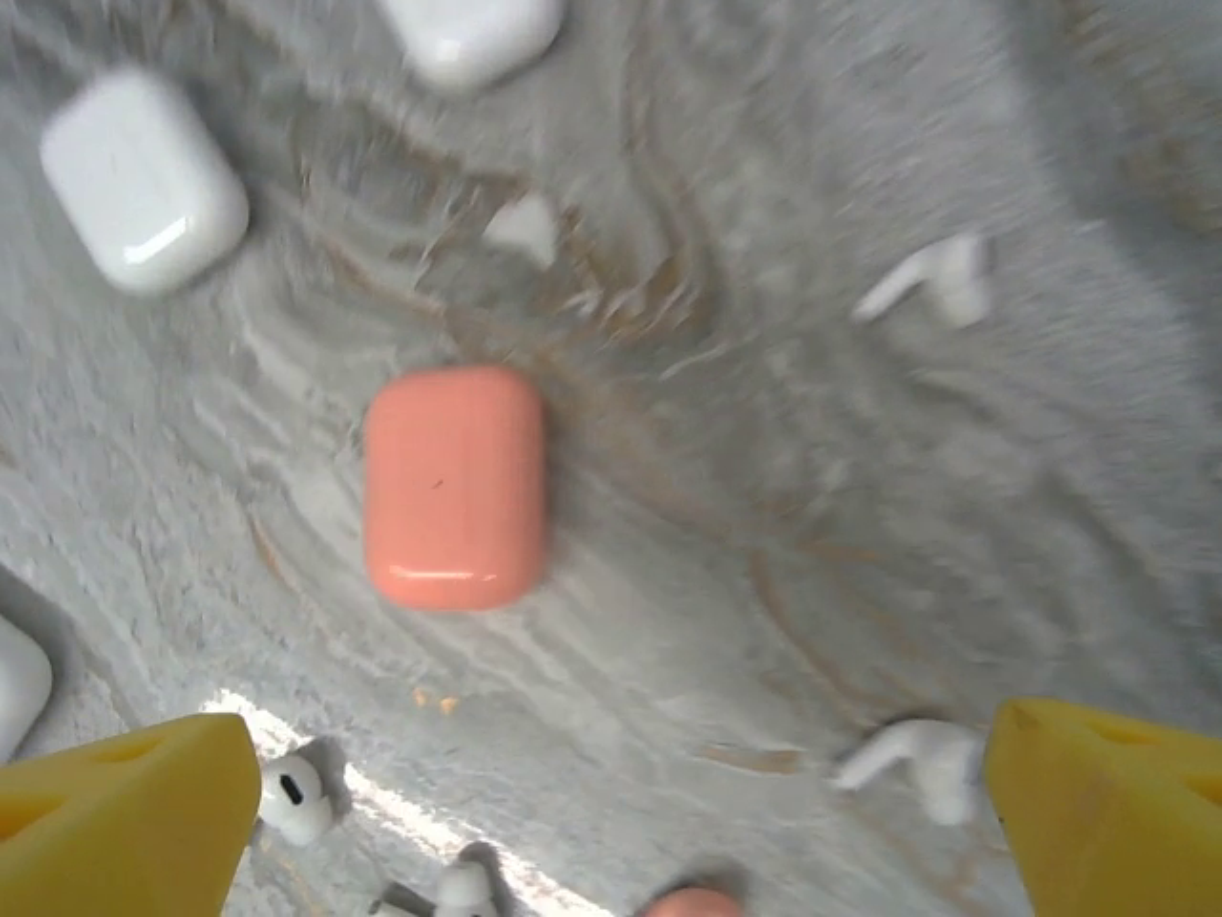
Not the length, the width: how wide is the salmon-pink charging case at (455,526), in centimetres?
4.3
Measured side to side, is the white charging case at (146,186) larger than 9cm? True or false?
False
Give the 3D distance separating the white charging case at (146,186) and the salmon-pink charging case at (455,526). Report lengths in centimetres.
12.7
